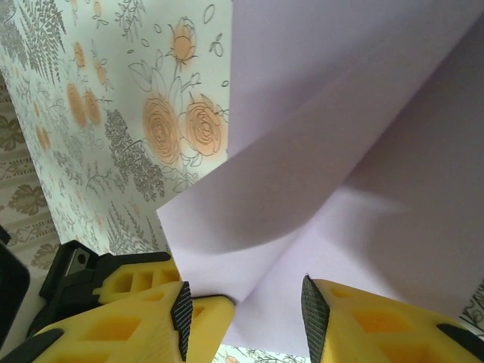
### So is the sheet near [362, 150] left of the fingers, or right of them?
Right.

### The sheet near [362, 150]: how far in front of the fingers, along the direction the hand points?
~0.013 metres.

